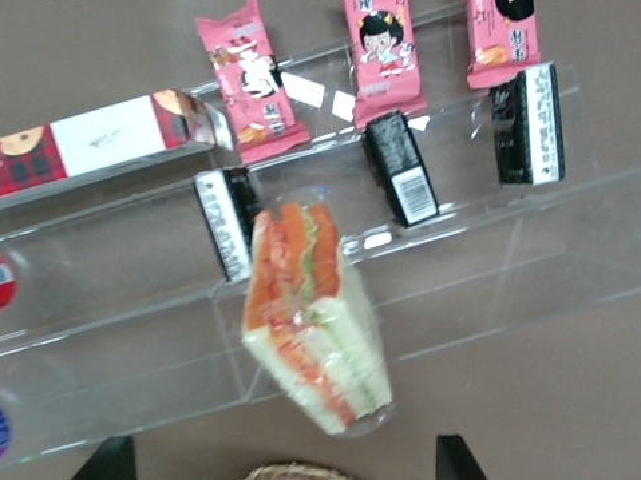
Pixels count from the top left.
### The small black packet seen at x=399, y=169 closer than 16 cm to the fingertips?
no

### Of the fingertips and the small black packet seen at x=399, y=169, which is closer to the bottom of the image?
the fingertips

